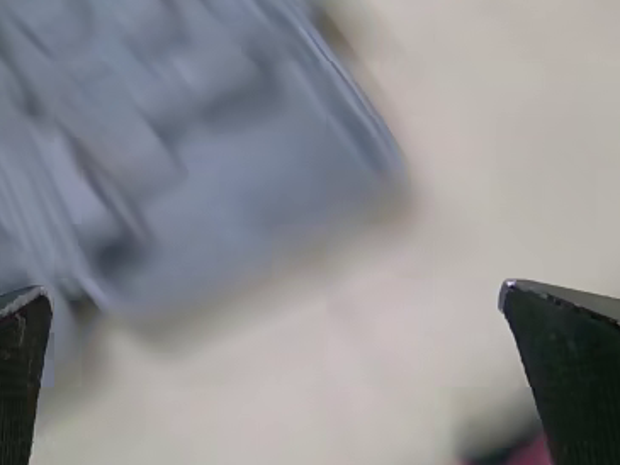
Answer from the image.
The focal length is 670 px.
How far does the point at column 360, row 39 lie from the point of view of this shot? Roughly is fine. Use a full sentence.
Seen from the camera, the point at column 360, row 39 lies at a depth of 0.27 m.
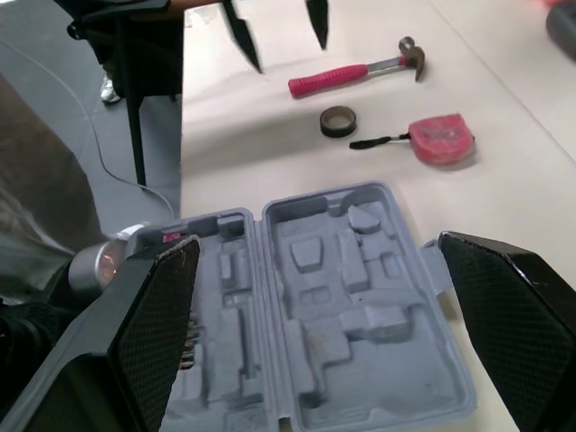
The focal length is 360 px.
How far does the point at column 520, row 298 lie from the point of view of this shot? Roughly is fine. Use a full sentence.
Seen from the camera, the point at column 520, row 298 lies at a depth of 0.07 m.
